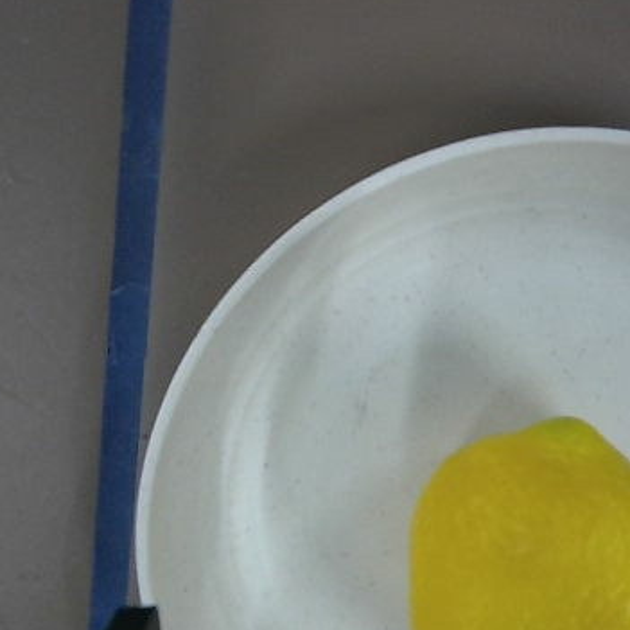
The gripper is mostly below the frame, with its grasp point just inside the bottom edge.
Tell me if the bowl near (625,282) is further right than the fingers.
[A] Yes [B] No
A

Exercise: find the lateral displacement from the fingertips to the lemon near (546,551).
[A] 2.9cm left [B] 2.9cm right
B

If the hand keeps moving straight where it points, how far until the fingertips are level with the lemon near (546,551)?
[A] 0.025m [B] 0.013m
B

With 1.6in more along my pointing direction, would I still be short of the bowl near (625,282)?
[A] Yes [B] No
A

